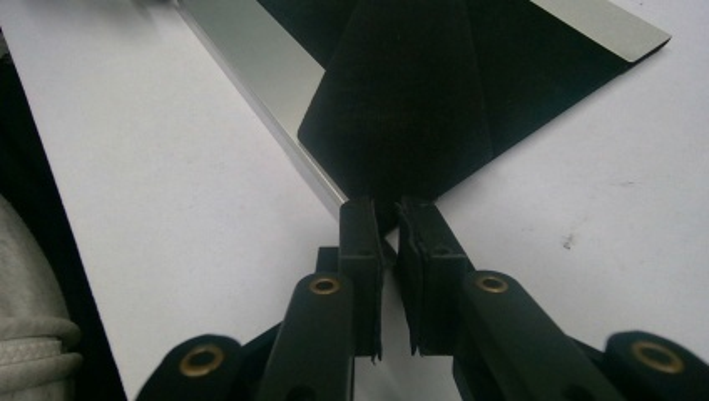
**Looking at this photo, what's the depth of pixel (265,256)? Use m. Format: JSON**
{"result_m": 0.113}

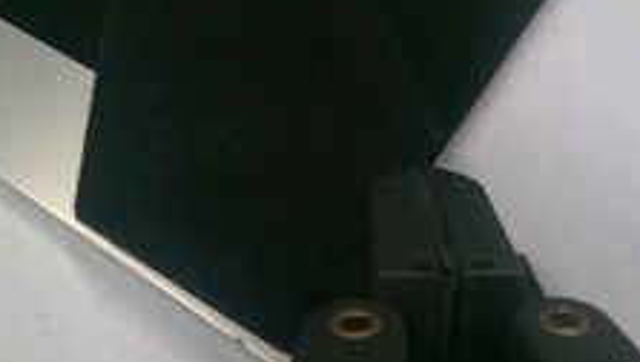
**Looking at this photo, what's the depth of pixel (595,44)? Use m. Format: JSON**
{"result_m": 0.133}

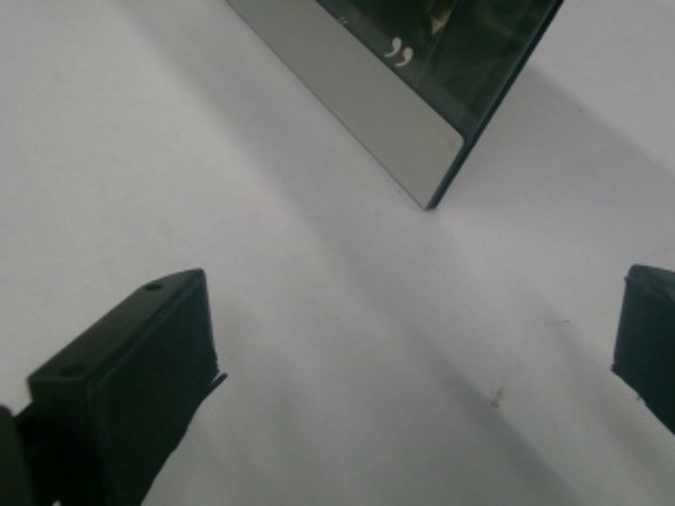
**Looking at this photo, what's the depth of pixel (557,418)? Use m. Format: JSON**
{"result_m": 0.117}

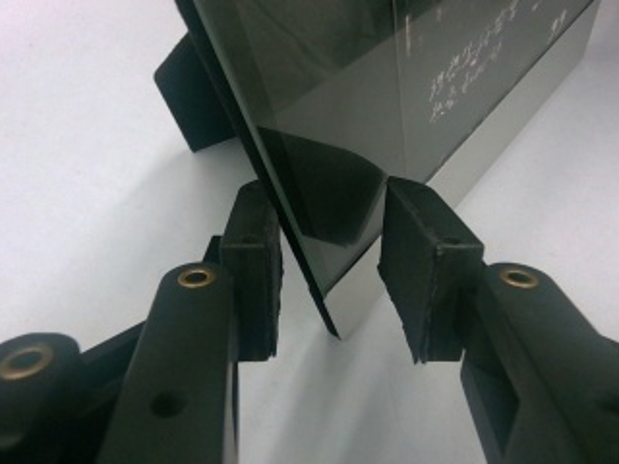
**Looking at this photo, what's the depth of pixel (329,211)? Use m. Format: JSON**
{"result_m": 0.089}

